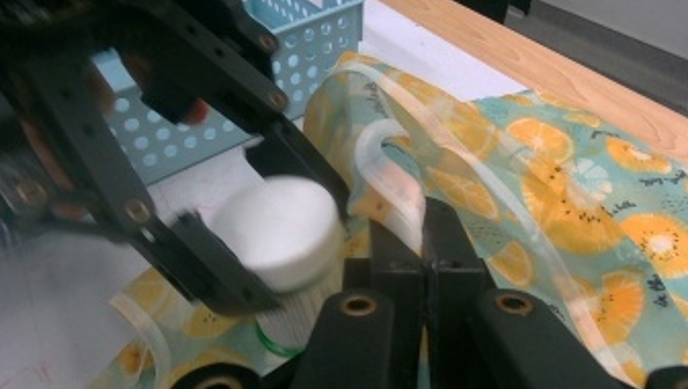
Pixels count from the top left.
* **which farther pixel (89,299) or pixel (146,244):** pixel (89,299)
* **which farther pixel (582,150) or the bottle located at (277,232):** pixel (582,150)
* **pixel (207,271) camera range (inches):** 4.7
